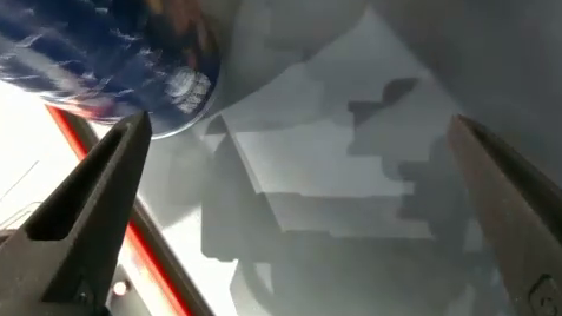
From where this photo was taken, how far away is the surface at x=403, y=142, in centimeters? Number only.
18.6
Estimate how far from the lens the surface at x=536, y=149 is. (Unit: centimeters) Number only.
18.6
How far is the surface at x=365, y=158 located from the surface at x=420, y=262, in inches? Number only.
2.1
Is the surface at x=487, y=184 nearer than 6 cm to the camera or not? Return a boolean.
false
